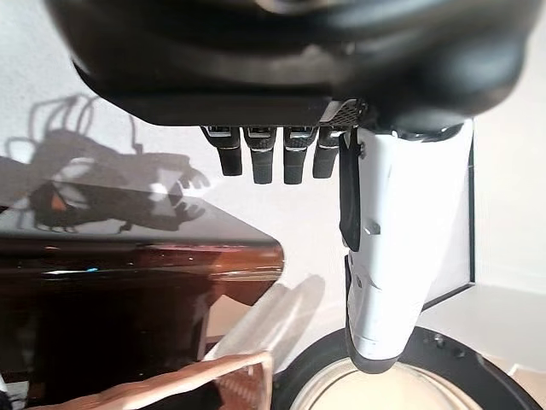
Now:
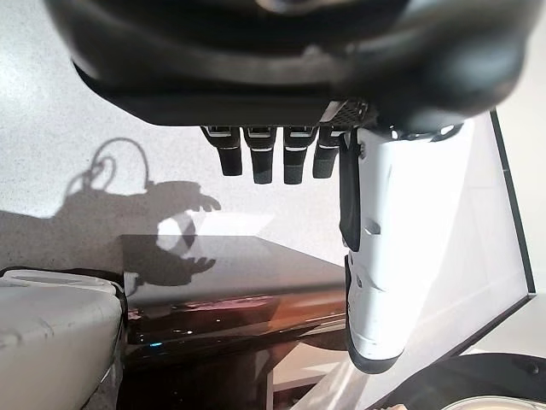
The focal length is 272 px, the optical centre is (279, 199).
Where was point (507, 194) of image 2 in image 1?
[467, 189]
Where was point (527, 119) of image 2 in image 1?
[499, 118]
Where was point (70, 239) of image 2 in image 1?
[0, 175]
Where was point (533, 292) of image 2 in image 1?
[473, 281]
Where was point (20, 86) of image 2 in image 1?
out of view
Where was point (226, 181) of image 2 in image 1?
[177, 137]
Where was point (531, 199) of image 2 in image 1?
[487, 196]
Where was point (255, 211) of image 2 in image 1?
[205, 172]
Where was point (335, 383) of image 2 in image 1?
[267, 341]
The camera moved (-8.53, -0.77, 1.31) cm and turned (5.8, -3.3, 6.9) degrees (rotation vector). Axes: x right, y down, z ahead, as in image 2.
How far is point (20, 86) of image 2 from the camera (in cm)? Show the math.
In image 1: out of view, so can't triangulate
Depth ≈ 47.8 cm
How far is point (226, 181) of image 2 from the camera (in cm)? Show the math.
In image 1: (177, 137)
Lens distortion: small
Corrected for the turn = (177, 137) rotated by (-5.8, 3.3, -6.9) degrees = (191, 178)
Shift in x = 191 − 226 = -35 px
Pixels from centre = 191 − 279 = -88 px
Depth = (focal length × move right − pixels from centre × move ahead) / shift = (272 × (-8.53) − (-88) × 1.31) / (-35) = (-2320.16 − (-115.28)) / (-35) = -2204.88 / (-35) = 63.0 cm
